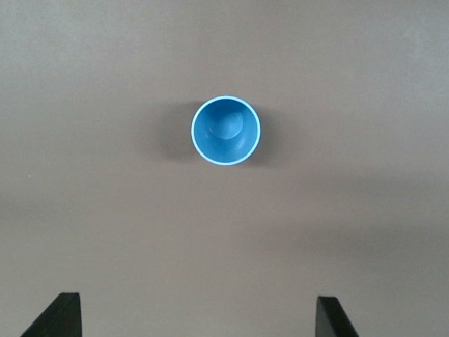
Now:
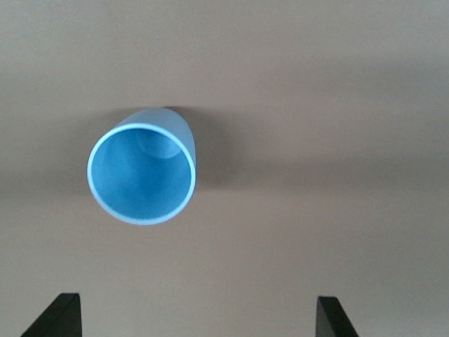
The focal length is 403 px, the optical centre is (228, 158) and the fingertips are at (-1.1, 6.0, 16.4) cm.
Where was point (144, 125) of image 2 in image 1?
[233, 98]
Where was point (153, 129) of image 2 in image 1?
[239, 101]
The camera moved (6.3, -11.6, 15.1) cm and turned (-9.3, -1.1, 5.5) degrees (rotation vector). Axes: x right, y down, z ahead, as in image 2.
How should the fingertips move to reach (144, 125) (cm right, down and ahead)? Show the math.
Same point in image 1: (233, 98)
Lens distortion: small
With the camera's turn undone = (233, 98) rotated by (9.3, 1.1, -5.5) degrees = (232, 28)
Parallax in y = 28 - 125 = -97 px
Pixels from centre = 28 - 158 = -130 px
Depth = (focal length · move down - pixels from centre · move ahead) / parallax = (403 · (-11.6) - (-130) · 15.1) / (-97) = (-4674.8 - (-1963)) / (-97) = -2711.8 / (-97) = 28.0 cm
Right of the camera = (x - centre x) · depth / focal length = (144 - 228) · 28.0 / 403 = -5.8 cm
Down from the camera = (y - centre y) · depth / focal length = (125 - 158) · 28.0 / 403 = -2.3 cm
Offset = (right, down, depth) - fingertips = (-5.8, -2.3, 28.0) - (-1.1, 6.0, 16.4) = (-4.7, -8.3, 11.6) cm
Would closing now pinch that exact spot? no
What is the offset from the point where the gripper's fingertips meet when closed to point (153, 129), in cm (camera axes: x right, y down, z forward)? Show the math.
Same point in image 1: (239, 101)
Lens distortion: small
With the camera's turn undone = (239, 101) rotated by (9.3, 1.1, -5.5) degrees = (238, 31)
Parallax in y = 31 - 129 = -98 px
Pixels from centre = 31 - 158 = -127 px
Depth = (focal length · move down - pixels from centre · move ahead) / parallax = (403 · (-11.6) - (-127) · 15.1) / (-98) = (-4674.8 - (-1917.7)) / (-98) = -2757.1 / (-98) = 28.1 cm
Right of the camera = (x - centre x) · depth / focal length = (153 - 228) · 28.1 / 403 = -5.2 cm
Down from the camera = (y - centre y) · depth / focal length = (129 - 158) · 28.1 / 403 = -2.0 cm
Offset = (right, down, depth) - fingertips = (-5.2, -2.0, 28.1) - (-1.1, 6.0, 16.4) = (-4.1, -8.0, 11.7) cm
Would closing now pinch that exact spot? no
